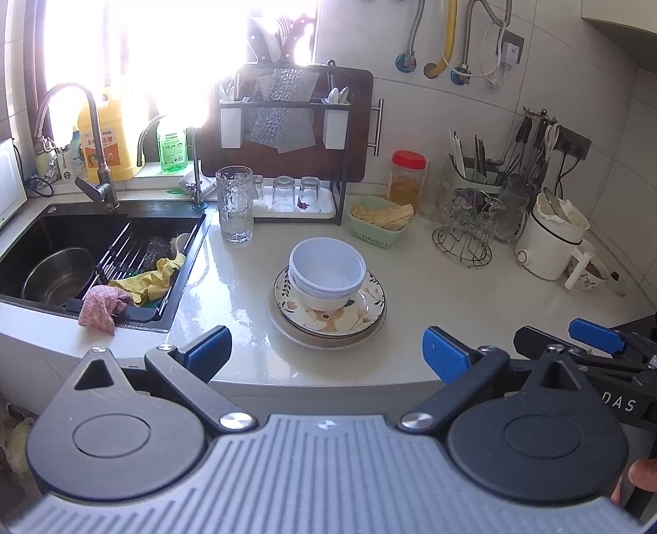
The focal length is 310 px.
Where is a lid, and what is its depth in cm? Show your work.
Location: (405, 158)
Edges: (392, 155), (426, 164)
Size in pixels = √((426 - 392)² + (164 - 155)²) = 35 px
Real size ≈ 9.0 cm
Distance from the camera = focal length × real size / size in pixels = 310 × 9.0 / 35 = 79.7 cm
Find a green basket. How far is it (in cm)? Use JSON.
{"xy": [368, 232], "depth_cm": 67.9}
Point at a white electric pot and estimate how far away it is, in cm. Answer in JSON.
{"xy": [548, 242], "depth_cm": 61.9}
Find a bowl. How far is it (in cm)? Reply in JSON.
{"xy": [327, 268], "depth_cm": 51.6}
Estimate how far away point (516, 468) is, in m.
0.039
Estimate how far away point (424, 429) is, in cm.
5.7
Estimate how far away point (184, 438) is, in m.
0.050
